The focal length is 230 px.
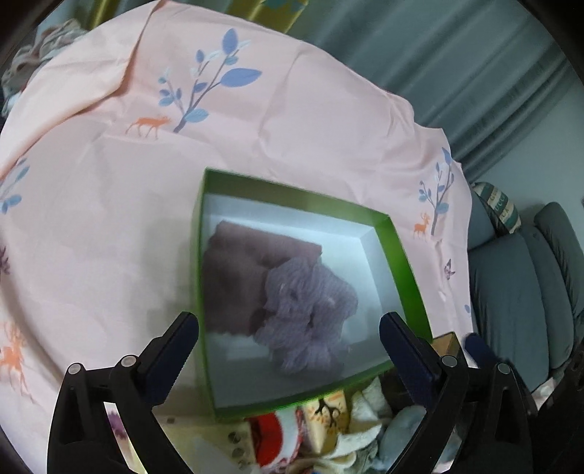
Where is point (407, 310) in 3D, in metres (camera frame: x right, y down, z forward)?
(0.163, 0.085, 0.274)

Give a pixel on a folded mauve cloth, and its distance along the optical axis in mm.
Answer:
(237, 276), 212 mm

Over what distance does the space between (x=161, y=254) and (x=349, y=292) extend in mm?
189

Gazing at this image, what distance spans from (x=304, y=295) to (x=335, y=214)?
13.8 cm

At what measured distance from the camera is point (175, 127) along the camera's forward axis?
274 millimetres

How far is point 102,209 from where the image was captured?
0.567 ft

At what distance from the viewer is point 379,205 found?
45.0 centimetres

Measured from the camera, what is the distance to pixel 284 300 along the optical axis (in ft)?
0.627

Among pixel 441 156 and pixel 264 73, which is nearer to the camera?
pixel 264 73

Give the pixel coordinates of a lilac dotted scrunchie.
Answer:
[307, 314]

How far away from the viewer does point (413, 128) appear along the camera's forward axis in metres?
0.413

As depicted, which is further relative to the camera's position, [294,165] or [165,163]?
[294,165]

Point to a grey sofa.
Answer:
(519,284)

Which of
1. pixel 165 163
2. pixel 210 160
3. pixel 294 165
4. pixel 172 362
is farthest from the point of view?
pixel 294 165

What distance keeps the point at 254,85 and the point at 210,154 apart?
0.145 m

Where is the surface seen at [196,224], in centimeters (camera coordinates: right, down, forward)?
(-7.7, -2.0, 17.3)

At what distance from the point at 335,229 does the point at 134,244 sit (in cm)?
26.3

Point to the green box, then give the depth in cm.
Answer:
(401, 251), 29.5 cm

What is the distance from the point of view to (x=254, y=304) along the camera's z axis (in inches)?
8.21

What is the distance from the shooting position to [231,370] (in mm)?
173

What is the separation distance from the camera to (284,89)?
0.308 meters
